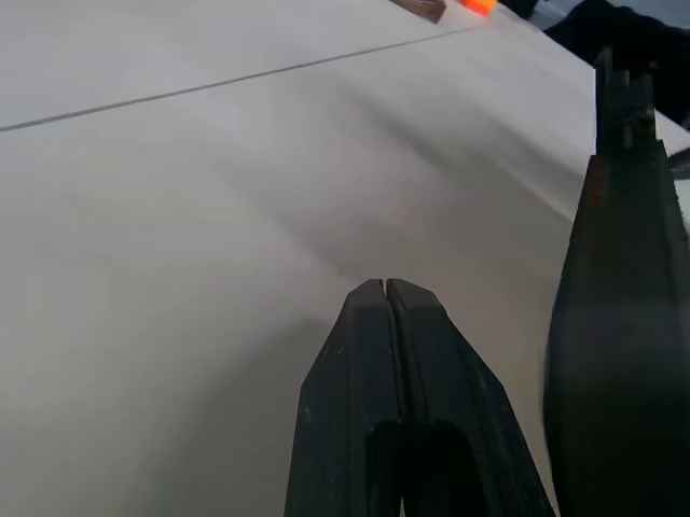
depth to the spot at pixel column 327, row 152 (centimeters): 18
the spot at pixel column 134, row 470 distance to camera (centimeters): 8
proximity winner the spot at pixel column 192, row 421 vs the spot at pixel column 321, row 91: spot at pixel column 192, row 421
closest to lens, the spot at pixel column 303, row 94 or the spot at pixel column 129, row 357: spot at pixel column 129, row 357
